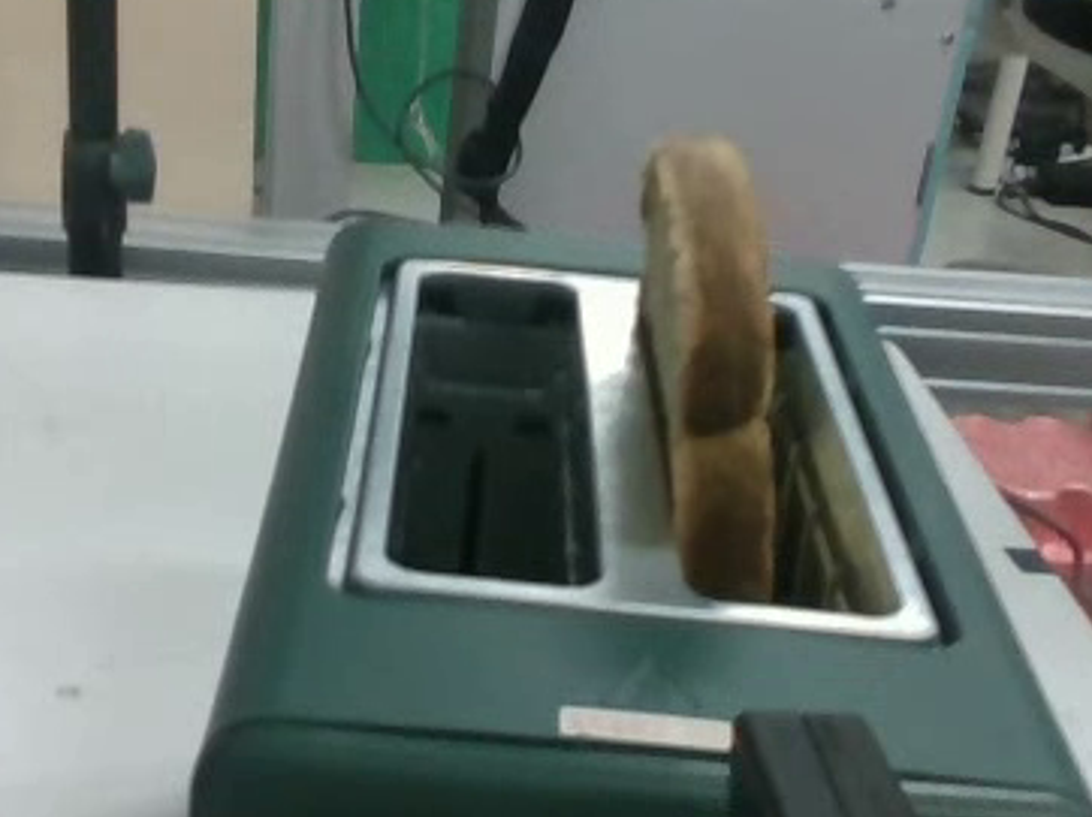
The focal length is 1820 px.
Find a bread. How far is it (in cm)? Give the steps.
Location: (710, 366)
Endpoints: (695, 141), (725, 598)
Size in pixels = sqrt((725 - 695)^2 + (598 - 141)^2) = 458 px
True size: about 7.5 cm
Distance from the camera = focal length * true size / size in pixels = 1820 * 7.5 / 458 = 29.8 cm
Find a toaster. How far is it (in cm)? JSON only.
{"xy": [444, 791], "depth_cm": 22.6}
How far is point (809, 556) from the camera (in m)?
0.316
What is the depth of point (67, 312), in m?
0.701
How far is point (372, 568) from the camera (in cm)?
26.3
